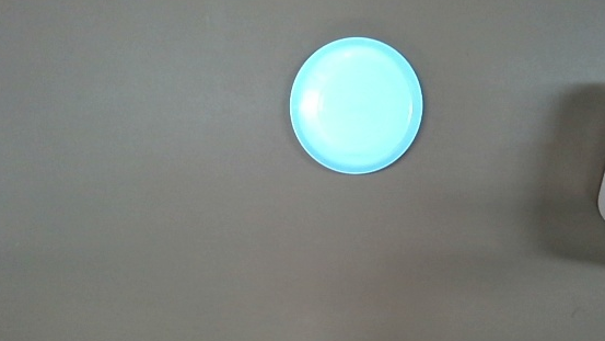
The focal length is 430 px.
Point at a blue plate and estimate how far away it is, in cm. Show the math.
Pixel: (356, 92)
Opposite edges: (356, 37), (356, 173)
Apparent size = 173 - 37 = 136 px
Actual size ≈ 18.5 cm
Depth = focal length · actual size / apparent size = 430 · 18.5 / 136 = 58.5 cm
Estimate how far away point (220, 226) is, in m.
0.65
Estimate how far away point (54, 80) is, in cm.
61.5
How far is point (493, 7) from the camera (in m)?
0.58
